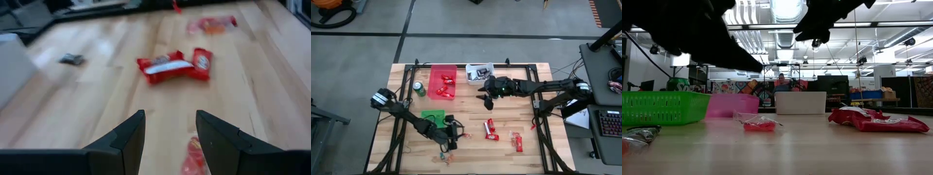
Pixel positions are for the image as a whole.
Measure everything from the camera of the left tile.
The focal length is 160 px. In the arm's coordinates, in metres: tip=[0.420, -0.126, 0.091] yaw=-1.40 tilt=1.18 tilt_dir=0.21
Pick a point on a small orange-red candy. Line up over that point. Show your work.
Small orange-red candy: at (195, 155)
Going straight down, the gripper lands at: (176, 167)
Error right in the picture ≈ 0.022 m
Error up in the picture ≈ 0.011 m
Picture right, in the arm's axes = (cos(yaw), sin(yaw)) = (cos(-1.40), sin(-1.40)) = (0.170, -0.985)
Picture up, in the arm's axes = (-sin(yaw), cos(yaw)) = (0.985, 0.170)
Move = error right * picture right + error up * picture up = 0.022 * (0.170, -0.985) + 0.011 * (0.985, 0.170) = (0.015, -0.020) m
Target = tip + move = (0.420, -0.126) + (0.015, -0.020) = (0.435, -0.146) m
Length of the move = sqrt(0.015^2 + (-0.020)^2) = 0.025 m
Lined up to begin with (within 0.02 m)? 0.025 >= 0.02, so no
